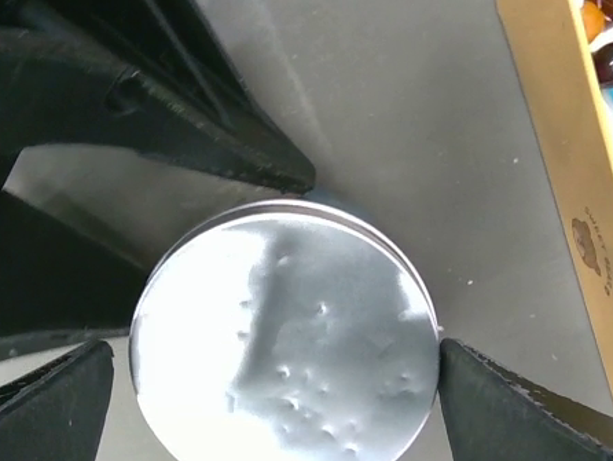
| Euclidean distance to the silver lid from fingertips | 0.4 inches. |
